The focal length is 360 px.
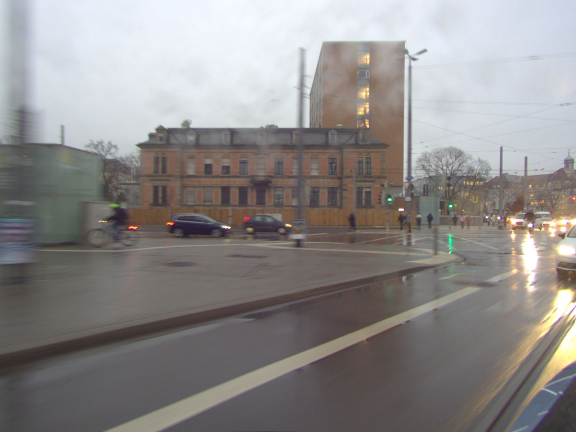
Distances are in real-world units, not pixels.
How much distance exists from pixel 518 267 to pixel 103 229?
1445 centimetres

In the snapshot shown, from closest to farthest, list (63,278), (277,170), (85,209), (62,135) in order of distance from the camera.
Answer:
1. (63,278)
2. (85,209)
3. (62,135)
4. (277,170)

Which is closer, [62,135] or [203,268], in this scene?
[203,268]

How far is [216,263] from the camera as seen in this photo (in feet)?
31.8

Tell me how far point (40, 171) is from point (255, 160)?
126ft

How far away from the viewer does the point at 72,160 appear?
15108 millimetres

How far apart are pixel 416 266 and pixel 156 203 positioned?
4619cm

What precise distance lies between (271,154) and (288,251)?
39460 millimetres

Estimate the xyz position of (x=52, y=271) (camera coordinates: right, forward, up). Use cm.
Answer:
(-541, 792, -122)

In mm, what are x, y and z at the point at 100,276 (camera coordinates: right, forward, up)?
(-3928, 7271, -1225)

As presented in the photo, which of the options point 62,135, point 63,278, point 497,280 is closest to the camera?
point 63,278

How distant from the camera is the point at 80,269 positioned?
838 cm

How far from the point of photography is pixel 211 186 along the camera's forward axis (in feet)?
170

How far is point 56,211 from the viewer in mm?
14193

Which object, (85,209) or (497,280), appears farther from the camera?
(85,209)

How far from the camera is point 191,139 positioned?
2254 inches

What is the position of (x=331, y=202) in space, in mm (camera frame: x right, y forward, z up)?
(6962, 58234, 2043)

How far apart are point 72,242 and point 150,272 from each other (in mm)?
9614

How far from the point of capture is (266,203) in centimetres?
5191

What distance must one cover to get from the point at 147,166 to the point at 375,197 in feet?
109

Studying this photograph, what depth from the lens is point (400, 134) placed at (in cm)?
7976

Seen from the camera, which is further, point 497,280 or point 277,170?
point 277,170

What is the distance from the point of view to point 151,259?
33.3ft
